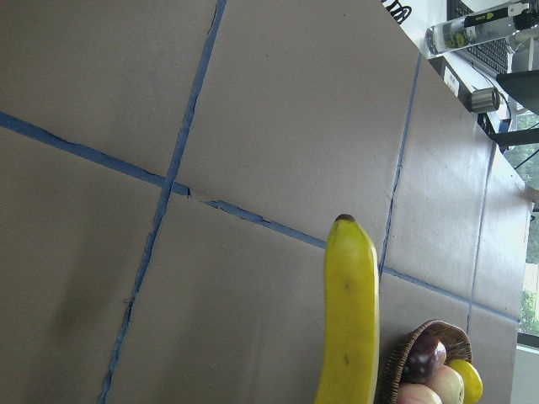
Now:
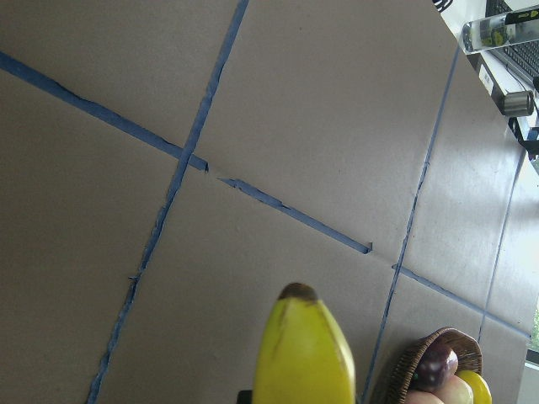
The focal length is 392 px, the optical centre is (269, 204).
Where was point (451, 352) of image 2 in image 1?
[439, 343]
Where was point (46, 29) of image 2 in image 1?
[31, 83]
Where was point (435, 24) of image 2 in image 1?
[396, 36]
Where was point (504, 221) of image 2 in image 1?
[481, 213]
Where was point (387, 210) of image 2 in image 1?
[365, 214]
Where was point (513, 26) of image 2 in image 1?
[472, 28]
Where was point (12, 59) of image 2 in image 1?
[2, 113]
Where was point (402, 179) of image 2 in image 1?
[377, 184]
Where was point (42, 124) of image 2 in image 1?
[34, 169]
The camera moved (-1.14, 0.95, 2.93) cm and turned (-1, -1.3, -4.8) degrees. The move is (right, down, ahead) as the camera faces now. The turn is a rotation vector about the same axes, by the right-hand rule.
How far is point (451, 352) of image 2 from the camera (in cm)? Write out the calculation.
Same point in image 1: (439, 343)
Lens distortion: small
With the camera's turn undone = (439, 343) rotated by (1, 1.3, 4.8) degrees = (436, 351)
Shift in x = 436 - 451 = -15 px
Pixels from centre = 436 - 269 = 167 px
Depth = (focal length * move right - pixels from centre * move ahead) / shift = (392 * (-1.14) - 167 * 2.93) / (-15) = (-446.88 - 489.31) / (-15) = -936.19 / (-15) = 62.4 cm
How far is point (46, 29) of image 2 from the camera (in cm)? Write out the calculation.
Same point in image 1: (31, 83)
Lens distortion: small
With the camera's turn undone = (31, 83) rotated by (1, 1.3, 4.8) degrees = (53, 58)
Shift in y = 58 - 29 = 29 px
Pixels from centre = 58 - 204 = -146 px
Depth = (focal length * move down - pixels from centre * move ahead) / shift = (392 * 0.95 - (-146) * 2.93) / 29 = (372.4 - (-427.78)) / 29 = 800.18 / 29 = 27.6 cm
